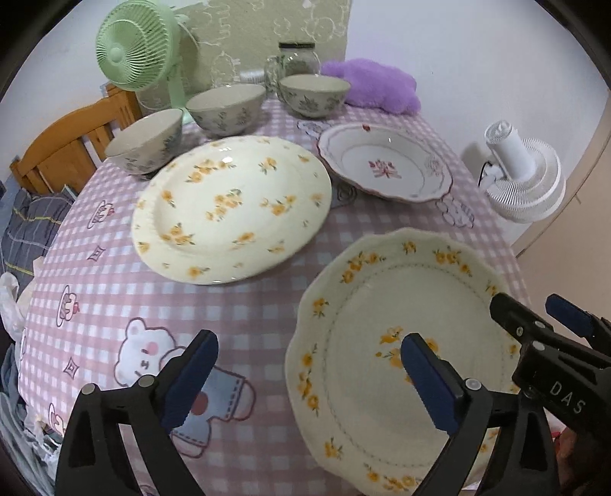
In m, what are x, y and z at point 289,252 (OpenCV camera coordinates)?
(-0.014, -0.011, 0.176)

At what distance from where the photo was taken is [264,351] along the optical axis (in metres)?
0.169

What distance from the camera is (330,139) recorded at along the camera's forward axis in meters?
0.274

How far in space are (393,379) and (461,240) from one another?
185 mm

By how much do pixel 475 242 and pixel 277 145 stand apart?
27.1 centimetres

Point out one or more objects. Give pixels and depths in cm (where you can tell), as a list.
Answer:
- pink checked tablecloth (267, 305): 18.8 cm
- red flower (386, 164): 28.7 cm
- purple plush cushion (378, 88): 36.8 cm
- glass jar (298, 57)
- scalloped cream plate (382, 298): 18.2 cm
- round yellow-flowered plate (233, 206): 23.5 cm

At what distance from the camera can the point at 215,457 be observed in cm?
12.2

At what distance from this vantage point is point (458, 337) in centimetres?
16.6

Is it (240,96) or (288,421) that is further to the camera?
(240,96)

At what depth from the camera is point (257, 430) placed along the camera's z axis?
5.41 inches

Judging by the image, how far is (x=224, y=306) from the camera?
7.31 inches

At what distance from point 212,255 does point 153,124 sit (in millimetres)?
284

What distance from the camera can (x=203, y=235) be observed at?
0.213 meters

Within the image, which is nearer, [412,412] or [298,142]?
[412,412]

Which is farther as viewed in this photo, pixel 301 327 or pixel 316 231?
pixel 316 231

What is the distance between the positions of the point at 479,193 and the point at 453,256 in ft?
0.676

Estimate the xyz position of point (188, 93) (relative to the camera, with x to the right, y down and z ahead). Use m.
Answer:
(-0.310, -0.452, 0.426)

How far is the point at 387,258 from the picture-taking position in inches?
7.36
